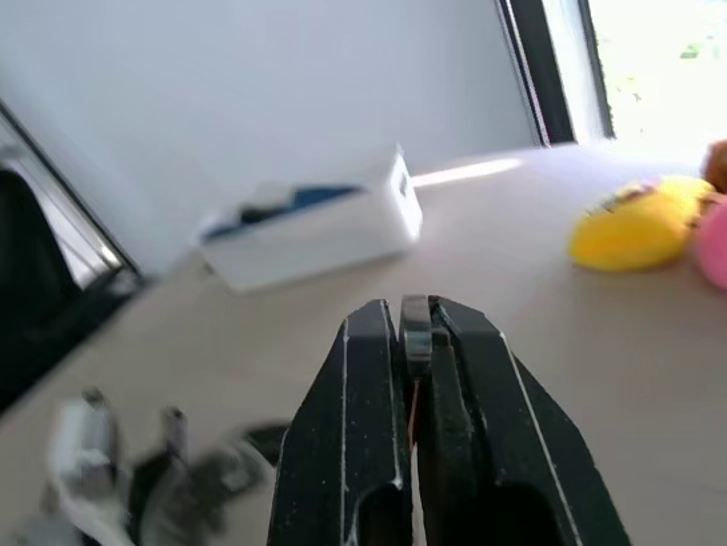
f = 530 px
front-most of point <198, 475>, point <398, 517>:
Point <398, 517>
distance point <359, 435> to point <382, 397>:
7 millimeters
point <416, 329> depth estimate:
76 millimeters
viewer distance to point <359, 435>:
61 millimeters
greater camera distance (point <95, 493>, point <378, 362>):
Point <95, 493>
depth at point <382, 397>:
66 millimeters
